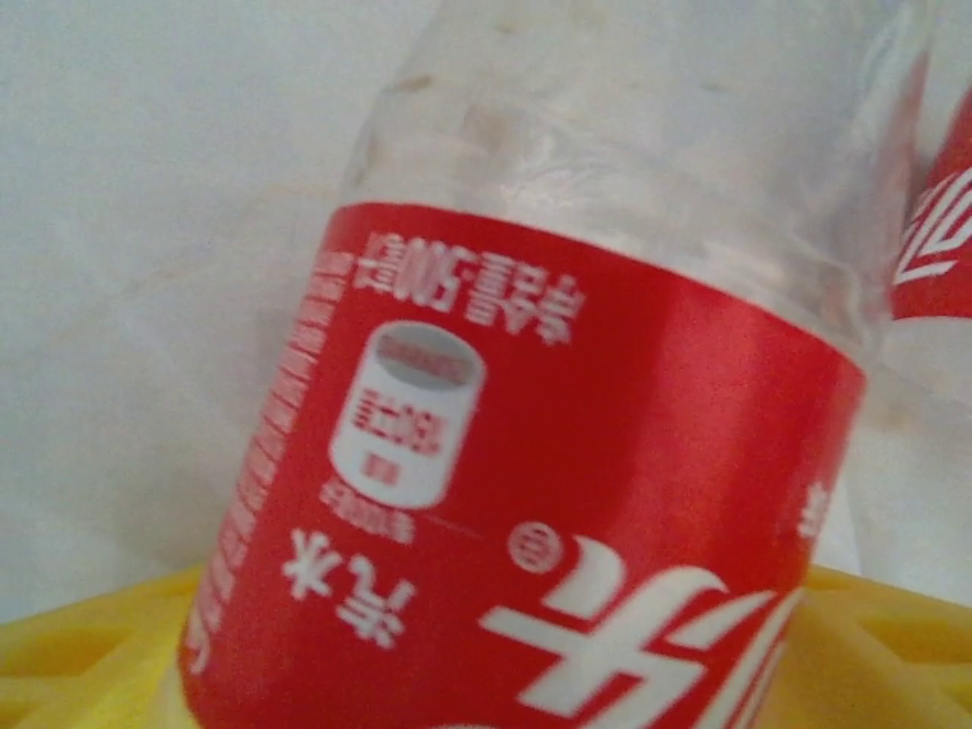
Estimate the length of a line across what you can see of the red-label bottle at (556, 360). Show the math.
Real span ≈ 6.1 cm
Edge pixels: (310, 280), (844, 455)
Span in the image = sqrt((844 - 310)^2 + (455 - 280)^2) = 562 px
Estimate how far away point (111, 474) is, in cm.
8.9
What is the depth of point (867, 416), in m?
0.117
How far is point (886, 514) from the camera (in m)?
0.118
